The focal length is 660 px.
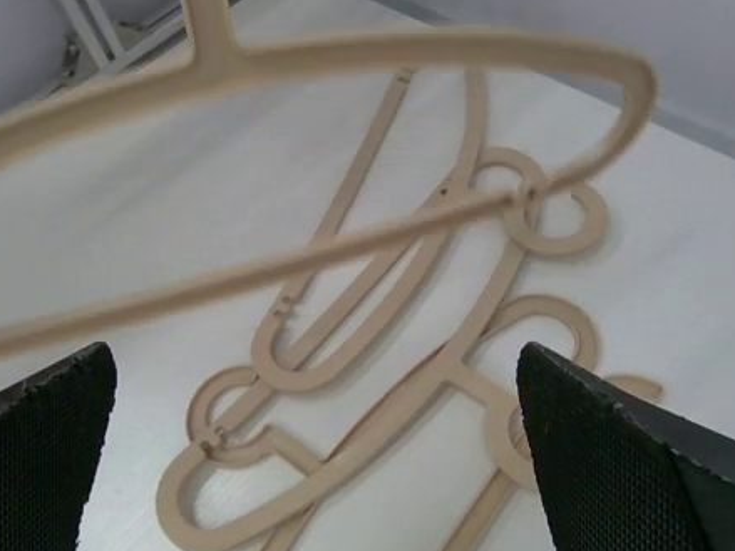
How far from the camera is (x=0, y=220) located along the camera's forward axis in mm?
636

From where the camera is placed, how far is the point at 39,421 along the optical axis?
0.107 metres

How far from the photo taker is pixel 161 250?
587 millimetres

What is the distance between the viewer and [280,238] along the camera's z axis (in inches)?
22.73

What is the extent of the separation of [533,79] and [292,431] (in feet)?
1.363

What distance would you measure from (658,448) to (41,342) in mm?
542

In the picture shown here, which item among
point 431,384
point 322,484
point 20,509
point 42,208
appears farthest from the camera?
point 42,208

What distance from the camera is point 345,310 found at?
525 millimetres

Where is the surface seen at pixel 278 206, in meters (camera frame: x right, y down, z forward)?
(-0.082, -0.063, 0.598)

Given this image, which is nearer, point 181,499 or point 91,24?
point 181,499

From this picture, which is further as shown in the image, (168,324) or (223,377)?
(168,324)

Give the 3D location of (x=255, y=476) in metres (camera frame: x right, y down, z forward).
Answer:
(-0.079, 0.141, 0.458)

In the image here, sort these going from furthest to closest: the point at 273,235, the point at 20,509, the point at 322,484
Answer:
1. the point at 273,235
2. the point at 322,484
3. the point at 20,509

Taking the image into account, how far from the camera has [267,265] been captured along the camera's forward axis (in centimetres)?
54.5

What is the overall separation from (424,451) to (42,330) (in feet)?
1.088

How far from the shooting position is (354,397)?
483mm

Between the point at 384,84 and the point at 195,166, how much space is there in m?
0.211

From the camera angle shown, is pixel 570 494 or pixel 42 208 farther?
pixel 42 208

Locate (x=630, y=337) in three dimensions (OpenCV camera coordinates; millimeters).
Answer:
(189, 45, 485)

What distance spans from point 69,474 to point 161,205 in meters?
0.530

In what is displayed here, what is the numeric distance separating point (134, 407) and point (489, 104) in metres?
0.424

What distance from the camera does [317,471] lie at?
451 mm

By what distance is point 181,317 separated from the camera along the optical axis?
1.781 feet
